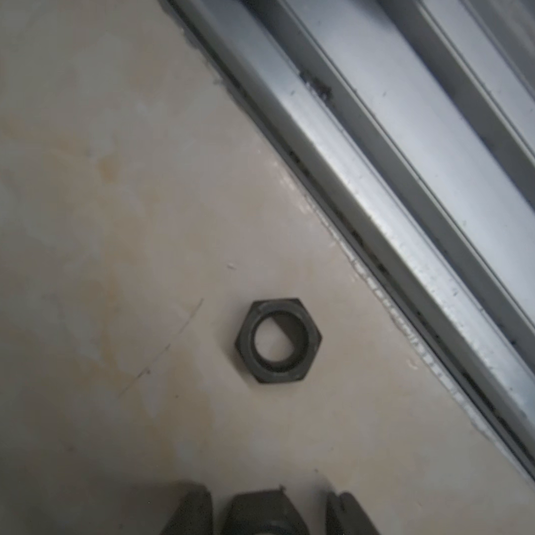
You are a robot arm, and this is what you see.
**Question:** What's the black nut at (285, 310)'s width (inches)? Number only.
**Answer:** 0.8

